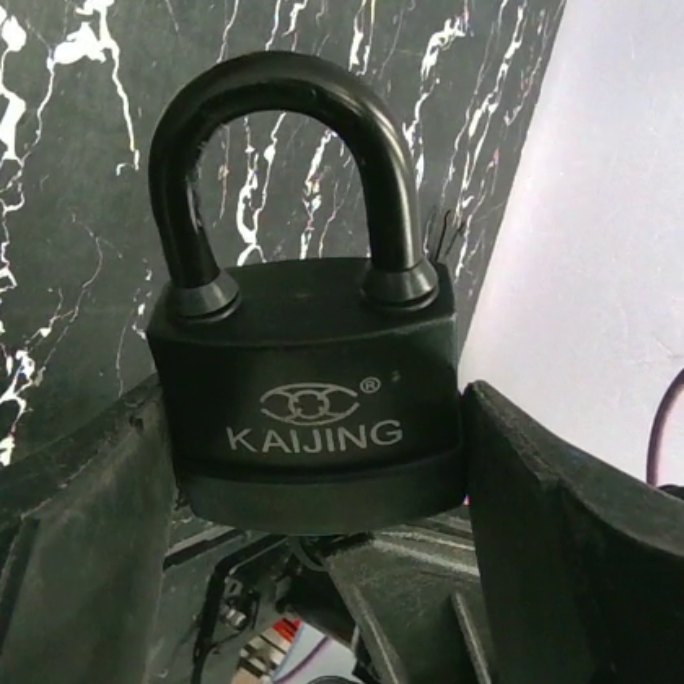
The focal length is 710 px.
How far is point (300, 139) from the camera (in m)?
0.331
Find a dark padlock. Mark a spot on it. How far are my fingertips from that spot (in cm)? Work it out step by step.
Where the fingertips would meet: at (321, 397), depth ≈ 14.9 cm
Dark padlock: at (303, 347), depth ≈ 11.0 cm
Ahead = object depth - fingertip depth = 11.0 - 14.9 = -3.9 cm
Right of the fingertips ≈ -0.2 cm
Down from the fingertips ≈ -1.2 cm
Straight-line distance = sqrt(ahead^2 + right^2 + down^2) = sqrt((-3.9)^2 + (-0.2)^2 + (-1.2)^2) = 4.1 cm
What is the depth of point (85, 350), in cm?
25.6
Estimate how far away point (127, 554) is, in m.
0.111
